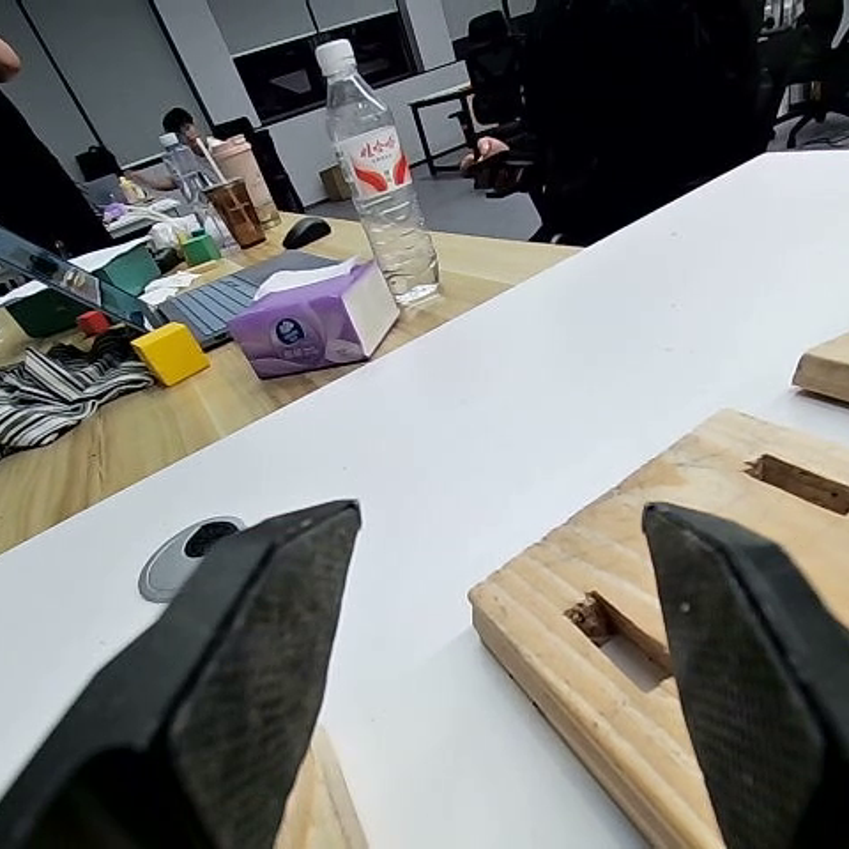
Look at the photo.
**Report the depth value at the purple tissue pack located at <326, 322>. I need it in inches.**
Maybe 17.6 inches.

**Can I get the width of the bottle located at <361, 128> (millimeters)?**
Approximately 56 millimeters.

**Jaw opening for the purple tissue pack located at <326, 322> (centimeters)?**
Approximately 6.9 centimeters.

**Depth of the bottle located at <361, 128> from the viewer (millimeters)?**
474 millimeters or so.

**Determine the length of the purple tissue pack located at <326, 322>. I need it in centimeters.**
Somewhere around 14.2 centimeters.

